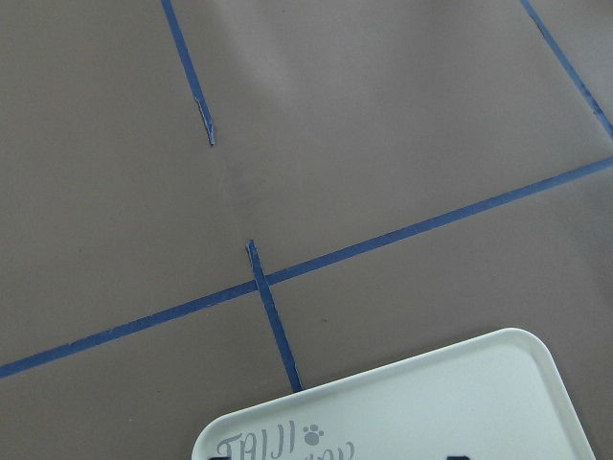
Is distance camera to the surface at column 66, row 281 smaller than 0.2 metres? nope
Which is further off, the surface at column 292, row 417 or the surface at column 541, row 231? the surface at column 541, row 231
Give an estimate of the distance between the surface at column 8, row 334 and the surface at column 541, row 231. (Unit: m) Roughly is fine. 0.49 metres
